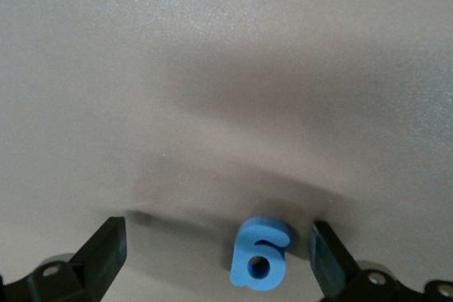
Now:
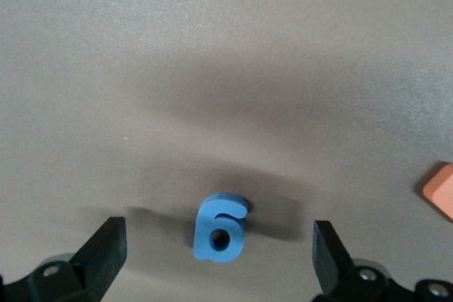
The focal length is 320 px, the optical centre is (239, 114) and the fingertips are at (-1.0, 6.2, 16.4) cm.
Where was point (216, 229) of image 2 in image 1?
[256, 256]
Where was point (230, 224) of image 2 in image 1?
[270, 251]
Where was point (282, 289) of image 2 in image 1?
out of view
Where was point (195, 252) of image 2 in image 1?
[232, 277]
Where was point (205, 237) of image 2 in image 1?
[243, 263]
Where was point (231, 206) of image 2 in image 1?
[272, 233]
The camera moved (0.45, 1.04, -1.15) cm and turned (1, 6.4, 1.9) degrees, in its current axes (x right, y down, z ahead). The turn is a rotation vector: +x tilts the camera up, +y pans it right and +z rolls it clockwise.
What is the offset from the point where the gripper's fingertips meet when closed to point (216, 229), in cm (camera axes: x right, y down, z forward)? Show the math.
Same point in image 1: (256, 256)
Lens distortion: small
Without the rotation = (256, 256) rotated by (-1, -6.4, -1.9) degrees = (225, 263)
Parallax in y = 263 - 229 = 34 px
Pixels from centre = 263 - 114 = 149 px
Depth = (focal length * move down - pixels from centre * move ahead) / parallax = (320 * 1.04 - 149 * (-1.15)) / 34 = (332.8 - (-171.35)) / 34 = 504.15 / 34 = 14.8 cm
Right of the camera = (x - centre x) * depth / focal length = (216 - 239) * 14.8 / 320 = -1.1 cm
Down from the camera = (y - centre y) * depth / focal length = (229 - 114) * 14.8 / 320 = 5.3 cm
From the fingertips = (right, down, depth) - fingertips = (-1.1, 5.3, 14.8) - (-1.0, 6.2, 16.4) = (-0.1, -0.9, -1.6) cm
Between the fingers? maybe
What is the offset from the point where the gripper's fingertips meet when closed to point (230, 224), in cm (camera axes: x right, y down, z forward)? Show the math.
Same point in image 1: (270, 251)
Lens distortion: small
Without the rotation = (270, 251) rotated by (-1, -6.4, -1.9) degrees = (239, 256)
Parallax in y = 256 - 224 = 32 px
Pixels from centre = 256 - 114 = 142 px
Depth = (focal length * move down - pixels from centre * move ahead) / parallax = (320 * 1.04 - 142 * (-1.15)) / 32 = (332.8 - (-163.3)) / 32 = 496.1 / 32 = 15.5 cm
Right of the camera = (x - centre x) * depth / focal length = (230 - 239) * 15.5 / 320 = -0.4 cm
Down from the camera = (y - centre y) * depth / focal length = (224 - 114) * 15.5 / 320 = 5.3 cm
From the fingertips = (right, down, depth) - fingertips = (-0.4, 5.3, 15.5) - (-1.0, 6.2, 16.4) = (0.6, -0.9, -0.9) cm
Between the fingers? yes
